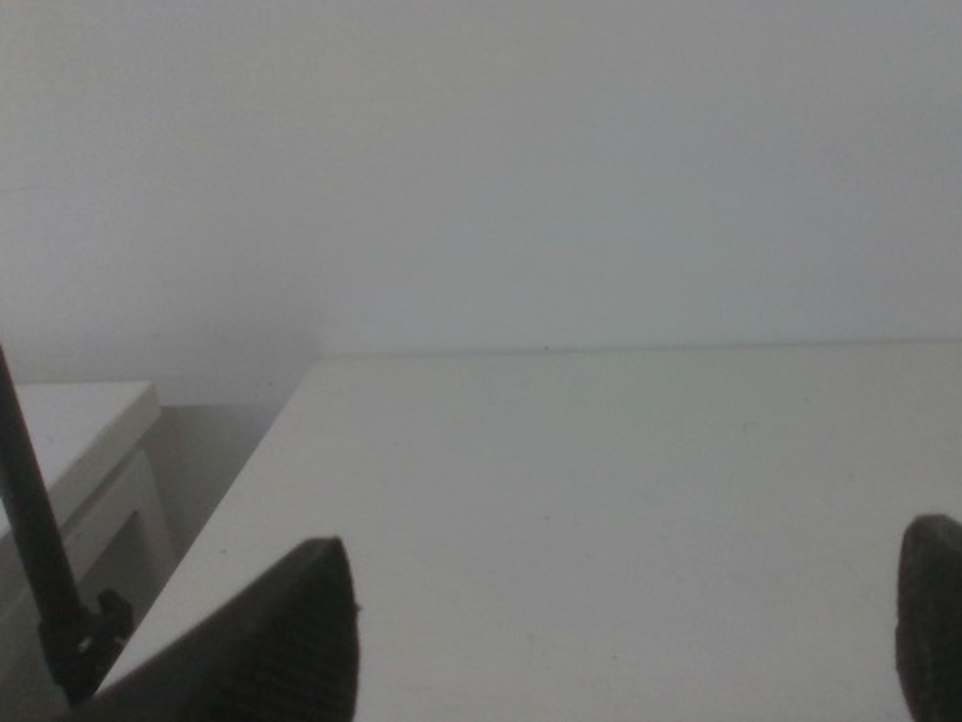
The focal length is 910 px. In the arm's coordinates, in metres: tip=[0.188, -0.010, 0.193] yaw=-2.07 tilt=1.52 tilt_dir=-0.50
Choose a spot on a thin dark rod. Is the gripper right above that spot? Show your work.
Thin dark rod: pixel (15, 472)
Spot straight below the gripper: below the image
Gap right in the image ≈ -0.286 m
Gap up in the image ≈ 0.280 m
Image right, in the arm's axes = (cos(yaw), sin(yaw)) = (cos(-2.07), sin(-2.07)) = (-0.479, -0.878)
Image up, in the arm's axes = (-sin(yaw), cos(yaw)) = (0.878, -0.479)
Move = gap right × image right + gap up × image up = -0.286 × (-0.479, -0.878) + 0.280 × (0.878, -0.479) = (0.383, 0.117) m
Target = tip + move = (0.188, -0.010) + (0.383, 0.117) = (0.571, 0.107) m
Length of the move = √(0.383² + 0.117²) = 0.400 m
Lined up (within 0.02 m)? 0.400 ≥ 0.02, so no
